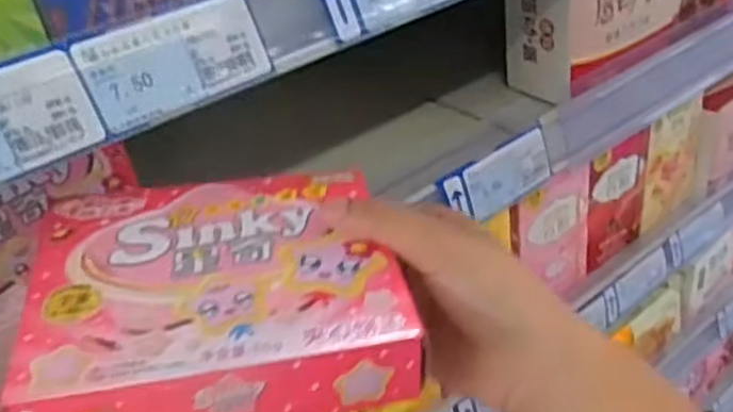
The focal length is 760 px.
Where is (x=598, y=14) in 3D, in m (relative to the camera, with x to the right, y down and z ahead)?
(0.169, -0.139, 0.540)

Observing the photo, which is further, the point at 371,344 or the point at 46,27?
the point at 46,27

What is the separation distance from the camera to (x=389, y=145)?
56.0 cm

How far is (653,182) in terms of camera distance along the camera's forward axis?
712 millimetres

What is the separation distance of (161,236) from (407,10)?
0.167 metres

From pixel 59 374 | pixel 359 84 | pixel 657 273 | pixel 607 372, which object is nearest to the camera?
pixel 59 374

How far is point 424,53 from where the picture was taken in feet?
2.553

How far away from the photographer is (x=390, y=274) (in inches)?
11.57

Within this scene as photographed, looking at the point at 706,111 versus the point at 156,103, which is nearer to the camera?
the point at 156,103

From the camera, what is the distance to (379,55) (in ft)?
2.567

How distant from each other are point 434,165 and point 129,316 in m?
0.289

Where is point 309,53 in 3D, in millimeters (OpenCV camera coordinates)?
(-25, -70, 355)

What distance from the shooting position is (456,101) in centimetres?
59.9

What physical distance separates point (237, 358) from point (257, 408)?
21 millimetres

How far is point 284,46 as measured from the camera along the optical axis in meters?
0.347

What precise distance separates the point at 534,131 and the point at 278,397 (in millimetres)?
309

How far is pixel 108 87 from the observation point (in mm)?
309

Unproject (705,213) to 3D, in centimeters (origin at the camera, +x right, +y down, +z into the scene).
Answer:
(35.3, 0.8, 75.5)

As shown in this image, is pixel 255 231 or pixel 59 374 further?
pixel 255 231

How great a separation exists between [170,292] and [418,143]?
30.0 centimetres

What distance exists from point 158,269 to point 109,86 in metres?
0.075

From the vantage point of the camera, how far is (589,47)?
21.51 inches

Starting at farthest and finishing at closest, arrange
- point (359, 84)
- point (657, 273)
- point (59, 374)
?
point (359, 84), point (657, 273), point (59, 374)
